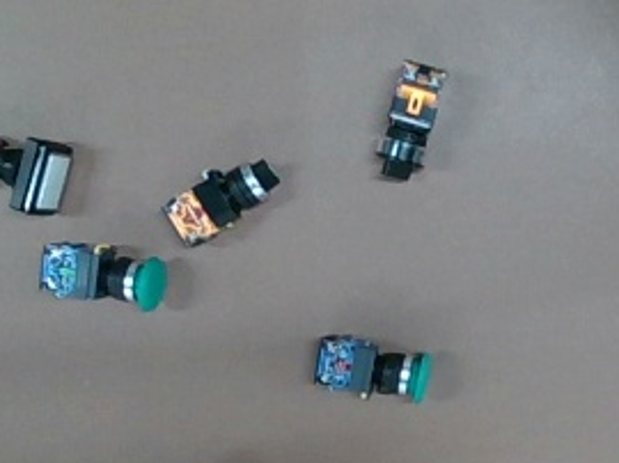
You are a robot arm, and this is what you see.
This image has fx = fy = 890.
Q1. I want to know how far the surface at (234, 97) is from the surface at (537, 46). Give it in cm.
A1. Straight line: 21.2 centimeters.

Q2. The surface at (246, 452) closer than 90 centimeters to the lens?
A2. Yep.

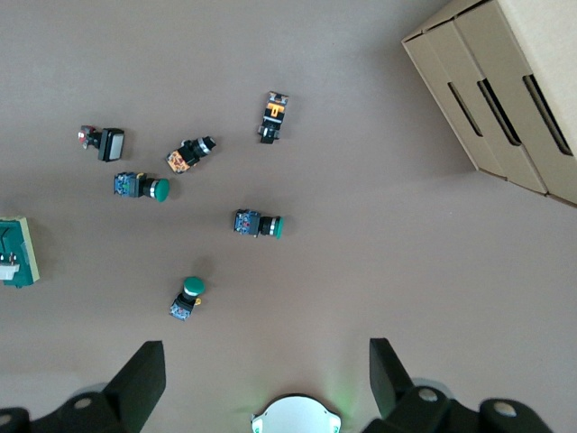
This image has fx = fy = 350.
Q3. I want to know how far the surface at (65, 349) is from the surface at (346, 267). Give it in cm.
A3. Straight line: 58.1 centimeters.

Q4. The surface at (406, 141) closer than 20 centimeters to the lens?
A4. Nope.

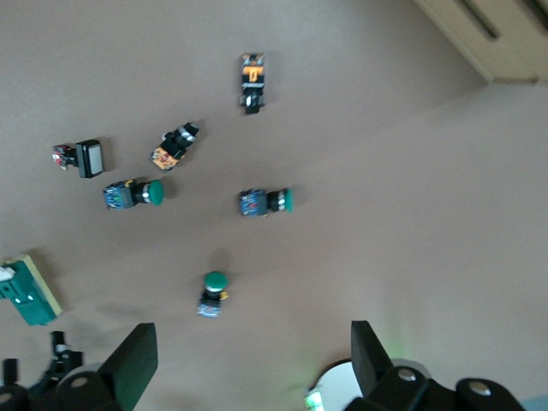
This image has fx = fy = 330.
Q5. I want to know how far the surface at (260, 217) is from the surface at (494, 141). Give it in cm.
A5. Straight line: 38.7 centimeters.

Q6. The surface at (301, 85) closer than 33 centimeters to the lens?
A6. Nope.

